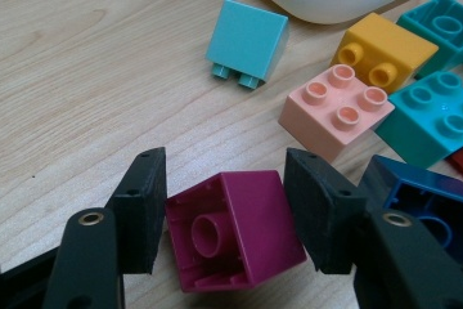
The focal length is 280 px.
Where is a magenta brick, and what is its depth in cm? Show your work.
Pixel: (215, 265)
Opposite edges: (174, 250), (290, 212)
Size in pixels = √((290 − 174)² + (250 − 212)²) = 122 px
Real size ≈ 3.8 cm
Depth = focal length × real size / size in pixels = 280 × 3.8 / 122 = 8.7 cm
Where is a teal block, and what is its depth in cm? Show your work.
Pixel: (423, 130)
Opposite edges: (407, 86), (448, 155)
Size in pixels = √((448 − 407)² + (155 − 86)²) = 80 px
Real size ≈ 3.1 cm
Depth = focal length × real size / size in pixels = 280 × 3.1 / 80 = 10.8 cm
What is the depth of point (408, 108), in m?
0.114
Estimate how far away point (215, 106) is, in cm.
14.0
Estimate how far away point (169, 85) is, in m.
0.147
